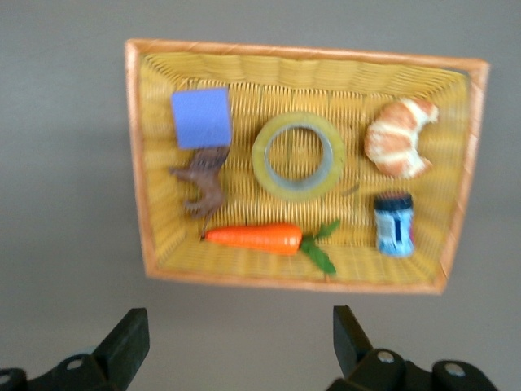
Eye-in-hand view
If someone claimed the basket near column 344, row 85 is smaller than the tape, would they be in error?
yes
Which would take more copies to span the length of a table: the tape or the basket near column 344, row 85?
the tape
